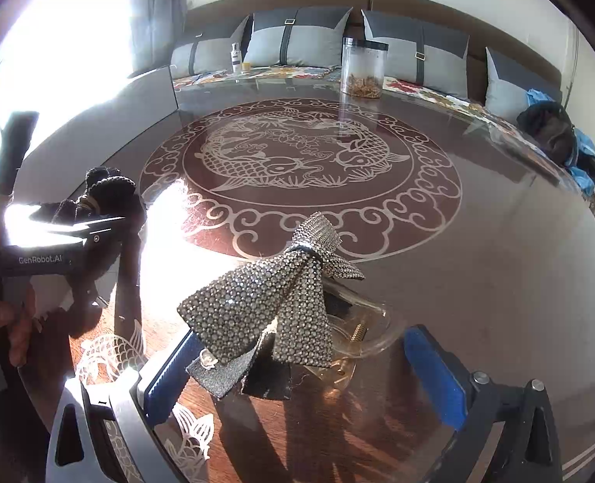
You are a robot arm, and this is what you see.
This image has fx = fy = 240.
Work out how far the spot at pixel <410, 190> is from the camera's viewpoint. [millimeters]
Roughly 186 millimeters.
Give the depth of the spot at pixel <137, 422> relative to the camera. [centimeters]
Its depth is about 4.1 centimeters.
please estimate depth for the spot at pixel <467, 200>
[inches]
It's about 7.1 inches away.
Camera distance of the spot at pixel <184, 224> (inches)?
I'd estimate 6.5 inches.
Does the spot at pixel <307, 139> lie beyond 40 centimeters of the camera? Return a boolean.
False
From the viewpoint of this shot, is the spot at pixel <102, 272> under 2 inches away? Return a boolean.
False
